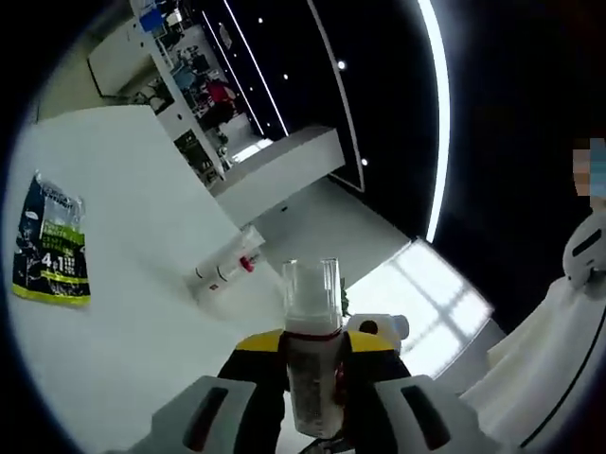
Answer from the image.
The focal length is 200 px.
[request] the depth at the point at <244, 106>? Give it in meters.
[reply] It's about 4.651 m away.
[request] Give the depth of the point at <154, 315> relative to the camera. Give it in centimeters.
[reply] About 20.7 cm from the camera.
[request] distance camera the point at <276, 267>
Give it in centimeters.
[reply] 313.1 cm, roughly.
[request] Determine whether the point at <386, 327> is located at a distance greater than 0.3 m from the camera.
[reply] nope
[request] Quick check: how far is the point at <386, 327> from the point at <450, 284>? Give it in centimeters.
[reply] The distance is about 283.9 cm.
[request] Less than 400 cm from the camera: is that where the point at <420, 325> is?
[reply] yep
